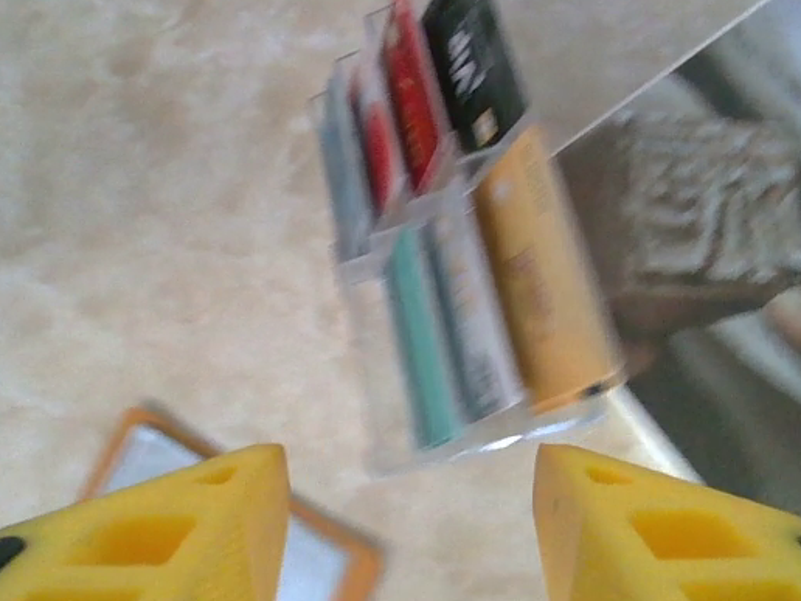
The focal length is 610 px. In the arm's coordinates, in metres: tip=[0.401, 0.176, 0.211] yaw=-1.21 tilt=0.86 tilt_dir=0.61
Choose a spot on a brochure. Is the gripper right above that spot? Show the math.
Brochure: at (780, 176)
Going straight down, the gripper lands at: (531, 478)
Error right in the image ≈ 0.113 m
Error up in the image ≈ 0.113 m
Image right, in the arm's axes = (cos(yaw), sin(yaw)) = (cos(-1.21), sin(-1.21)) = (0.353, -0.936)
Image up, in the arm's axes = (-sin(yaw), cos(yaw)) = (0.936, 0.353)
Move = error right × image right + error up × image up = 0.113 × (0.353, -0.936) + 0.113 × (0.936, 0.353) = (0.146, -0.066) m
New position = tip + move = (0.401, 0.176) + (0.146, -0.066) = (0.547, 0.110) m
Length of the move = √(0.146² + (-0.066)²) = 0.160 m
Lined up (within 0.02 m)? 0.160 ≥ 0.02, so no
